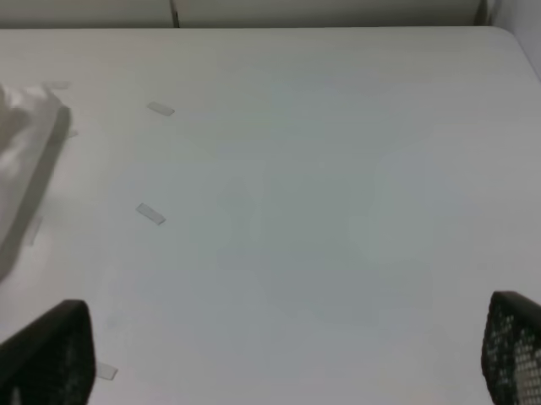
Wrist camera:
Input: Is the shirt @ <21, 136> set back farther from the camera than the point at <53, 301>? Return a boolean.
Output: True
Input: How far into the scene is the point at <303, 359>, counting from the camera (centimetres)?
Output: 37.3 cm
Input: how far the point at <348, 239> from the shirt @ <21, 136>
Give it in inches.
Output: 12.9 in
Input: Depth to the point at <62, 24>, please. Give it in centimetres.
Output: 69.4 cm
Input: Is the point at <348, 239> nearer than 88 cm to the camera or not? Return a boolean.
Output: True
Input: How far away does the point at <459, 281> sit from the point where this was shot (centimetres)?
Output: 41.3 cm
